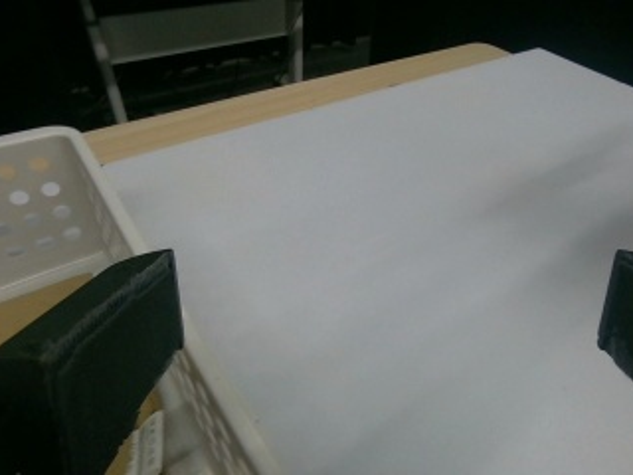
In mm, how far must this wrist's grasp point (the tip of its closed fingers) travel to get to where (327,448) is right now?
130

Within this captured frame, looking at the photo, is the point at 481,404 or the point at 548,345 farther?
the point at 548,345

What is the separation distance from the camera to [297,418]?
213mm

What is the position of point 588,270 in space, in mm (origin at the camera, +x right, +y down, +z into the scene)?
(193, 23, 288)

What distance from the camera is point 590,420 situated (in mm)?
211

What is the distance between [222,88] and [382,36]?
2.465ft

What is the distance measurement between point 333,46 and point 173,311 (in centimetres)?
249.9

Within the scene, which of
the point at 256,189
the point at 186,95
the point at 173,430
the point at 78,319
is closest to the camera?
the point at 78,319

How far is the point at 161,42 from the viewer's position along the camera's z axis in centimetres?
157.6

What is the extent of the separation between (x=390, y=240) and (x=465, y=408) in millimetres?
127

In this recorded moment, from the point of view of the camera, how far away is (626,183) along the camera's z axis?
363 mm

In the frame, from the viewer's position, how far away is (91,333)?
0.063m

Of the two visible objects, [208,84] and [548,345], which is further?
[208,84]

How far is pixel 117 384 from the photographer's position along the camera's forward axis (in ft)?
0.226

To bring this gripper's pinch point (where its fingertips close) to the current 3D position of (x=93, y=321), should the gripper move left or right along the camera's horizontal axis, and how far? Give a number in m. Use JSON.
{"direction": "left", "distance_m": 0.051}

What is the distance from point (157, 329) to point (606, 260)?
0.323 metres

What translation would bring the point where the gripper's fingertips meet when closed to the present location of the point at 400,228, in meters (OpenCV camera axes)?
(0.044, -0.014, 0.202)

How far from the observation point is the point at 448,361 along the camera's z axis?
0.236m

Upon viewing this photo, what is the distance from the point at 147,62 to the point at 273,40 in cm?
62.2

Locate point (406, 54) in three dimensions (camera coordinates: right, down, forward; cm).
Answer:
(33.7, -68.0, 156.9)

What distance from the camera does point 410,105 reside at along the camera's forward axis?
452mm

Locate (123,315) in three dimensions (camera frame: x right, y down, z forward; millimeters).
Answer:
(-30, 12, 71)

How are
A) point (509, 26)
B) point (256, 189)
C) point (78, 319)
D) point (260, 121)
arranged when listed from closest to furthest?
1. point (78, 319)
2. point (256, 189)
3. point (260, 121)
4. point (509, 26)

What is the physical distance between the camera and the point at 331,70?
2117 mm

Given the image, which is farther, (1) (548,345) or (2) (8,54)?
(2) (8,54)

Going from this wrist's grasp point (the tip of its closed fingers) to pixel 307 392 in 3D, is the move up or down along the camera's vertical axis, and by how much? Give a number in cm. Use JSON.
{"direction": "down", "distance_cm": 7.3}

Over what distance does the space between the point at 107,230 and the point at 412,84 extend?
0.380 metres
